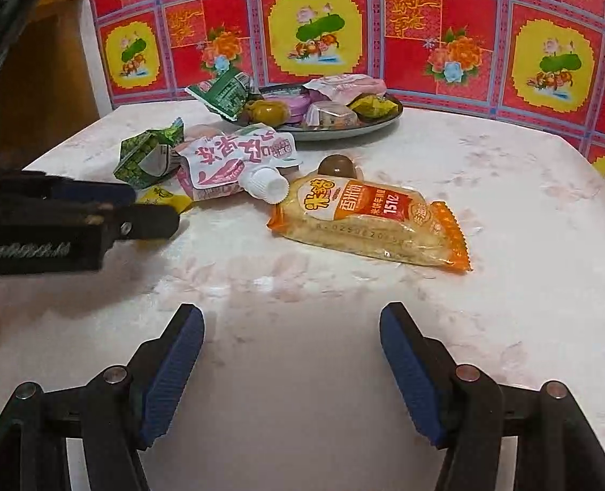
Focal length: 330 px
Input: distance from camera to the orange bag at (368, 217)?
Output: approximately 5.8 inches
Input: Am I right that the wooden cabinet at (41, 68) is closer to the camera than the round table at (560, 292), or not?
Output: nope
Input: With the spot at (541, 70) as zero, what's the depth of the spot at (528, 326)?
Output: approximately -5.8 inches
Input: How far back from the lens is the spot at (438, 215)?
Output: approximately 6.2 inches
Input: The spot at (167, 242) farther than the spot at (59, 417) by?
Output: approximately 4.7 inches
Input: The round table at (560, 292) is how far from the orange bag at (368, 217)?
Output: approximately 4.3 inches
